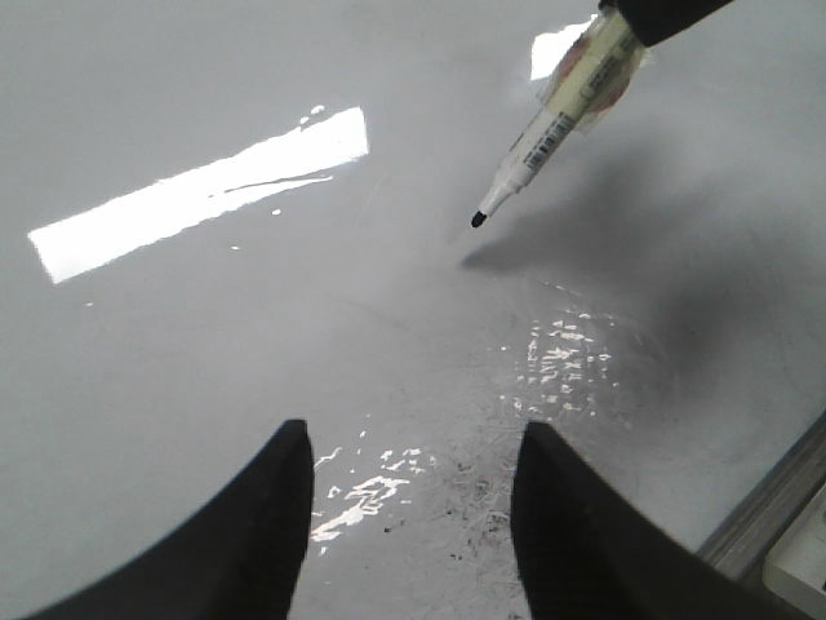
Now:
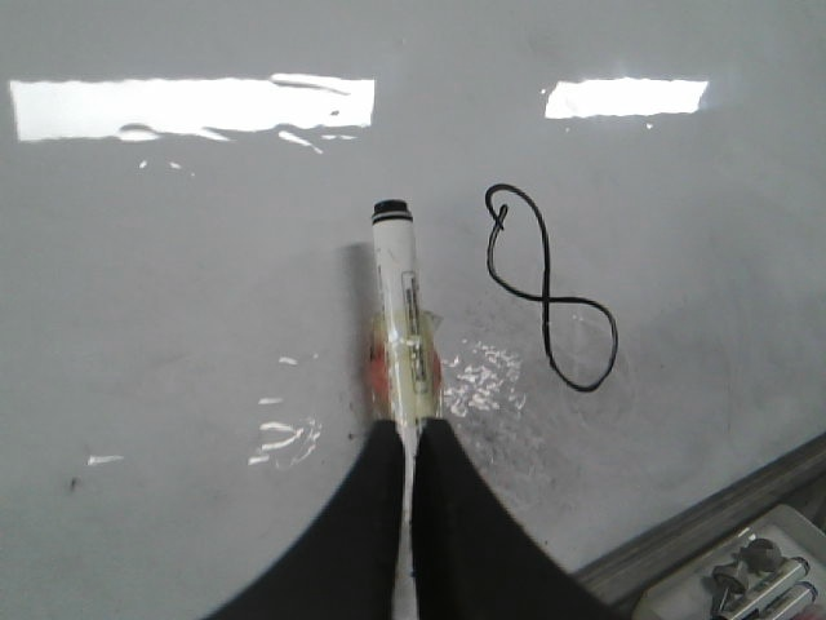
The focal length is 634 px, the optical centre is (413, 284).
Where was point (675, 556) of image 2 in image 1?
[769, 527]
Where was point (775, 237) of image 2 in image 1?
[771, 154]
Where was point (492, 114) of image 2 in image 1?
[432, 151]
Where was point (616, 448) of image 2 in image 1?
[670, 438]
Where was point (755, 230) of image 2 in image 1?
[748, 155]
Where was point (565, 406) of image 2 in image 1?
[602, 414]
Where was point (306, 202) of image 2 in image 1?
[271, 313]
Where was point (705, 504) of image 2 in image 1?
[786, 460]
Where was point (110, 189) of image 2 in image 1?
[76, 377]
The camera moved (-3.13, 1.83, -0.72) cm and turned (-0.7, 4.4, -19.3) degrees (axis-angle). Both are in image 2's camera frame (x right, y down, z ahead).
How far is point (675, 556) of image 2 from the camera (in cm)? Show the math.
In image 1: (769, 527)
Lens distortion: small
With the camera's turn undone = (769, 527) rotated by (0.7, -4.4, 19.3) degrees = (613, 602)
Shift in x = 613 - 675 = -62 px
Pixels from centre = 613 - 413 = 200 px
Depth = (focal length * move right - pixels from centre * move ahead) / shift = (634 * (-3.13) - 200 * (-0.72)) / (-62) = (-1984.42 - (-144)) / (-62) = -1840.42 / (-62) = 29.7 cm
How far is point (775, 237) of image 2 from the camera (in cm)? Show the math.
In image 1: (771, 154)
Lens distortion: small
With the camera's turn undone = (771, 154) rotated by (0.7, -4.4, 19.3) degrees = (733, 264)
Shift in x = 733 - 775 = -42 px
Pixels from centre = 733 - 413 = 320 px
Depth = (focal length * move right - pixels from centre * move ahead) / shift = (634 * (-3.13) - 320 * (-0.72)) / (-42) = (-1984.42 - (-230.4)) / (-42) = -1754.02 / (-42) = 41.8 cm
